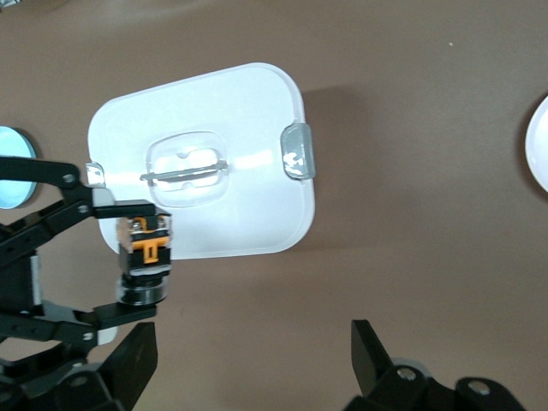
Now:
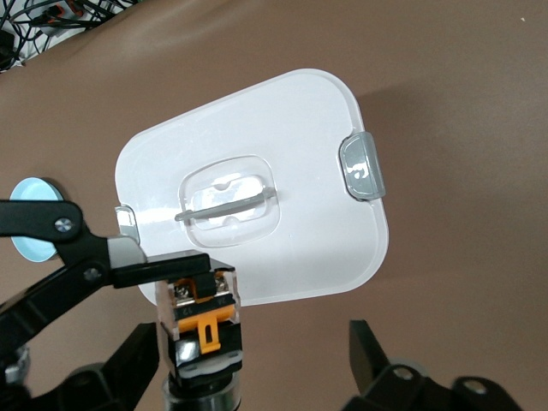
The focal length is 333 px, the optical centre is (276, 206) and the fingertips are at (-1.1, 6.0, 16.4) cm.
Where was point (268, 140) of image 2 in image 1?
[225, 120]
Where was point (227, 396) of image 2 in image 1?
[157, 291]
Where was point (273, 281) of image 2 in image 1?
[218, 239]
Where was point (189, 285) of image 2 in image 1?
[141, 222]
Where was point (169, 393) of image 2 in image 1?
[121, 285]
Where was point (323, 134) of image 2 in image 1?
[270, 120]
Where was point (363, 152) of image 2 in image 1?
[300, 140]
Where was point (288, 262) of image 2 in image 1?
[231, 224]
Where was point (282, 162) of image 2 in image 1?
[234, 140]
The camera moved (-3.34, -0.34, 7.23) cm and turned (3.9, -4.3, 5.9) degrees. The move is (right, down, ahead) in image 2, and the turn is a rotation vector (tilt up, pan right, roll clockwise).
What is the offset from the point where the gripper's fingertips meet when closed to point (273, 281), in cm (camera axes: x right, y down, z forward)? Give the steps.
In image 1: (218, 239)
Lens distortion: small
Without the rotation = (218, 239) rotated by (-3.9, 4.3, -5.9) degrees = (248, 266)
Disparity in x = 248 − 273 = -25 px
Pixels from centre = 248 − 276 = -28 px
Depth = (focal length × move right − pixels from centre × move ahead) / disparity = (333 × (-3.34) − (-28) × 7.23) / (-25) = (-1112.22 − (-202.44)) / (-25) = -909.78 / (-25) = 36.4 cm
Right of the camera = (x − centre x) × depth / focal length = (273 − 276) × 36.4 / 333 = -0.3 cm
Down from the camera = (y − centre y) × depth / focal length = (281 − 206) × 36.4 / 333 = 8.2 cm
From the fingertips = (right, down, depth) − fingertips = (-0.3, 8.2, 36.4) − (-1.1, 6.0, 16.4) = (0.8, 2.2, 20.0) cm
Is that point where the fingertips would close? no
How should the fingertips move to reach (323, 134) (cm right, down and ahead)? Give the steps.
In image 1: (270, 120)
Lens distortion: small
Without the rotation = (270, 120) rotated by (-3.9, 4.3, -5.9) degrees = (287, 144)
Disparity in x = 287 − 323 = -36 px
Pixels from centre = 287 − 276 = 11 px
Depth = (focal length × move right − pixels from centre × move ahead) / disparity = (333 × (-3.34) − 11 × 7.23) / (-36) = (-1112.22 − 79.53) / (-36) = -1191.75 / (-36) = 33.1 cm
Right of the camera = (x − centre x) × depth / focal length = (323 − 276) × 33.1 / 333 = 4.7 cm
Down from the camera = (y − centre y) × depth / focal length = (134 − 206) × 33.1 / 333 = -7.2 cm
From the fingertips = (right, down, depth) − fingertips = (4.7, -7.2, 33.1) − (-1.1, 6.0, 16.4) = (5.8, -13.2, 16.7) cm
Is that point where the fingertips would close? no
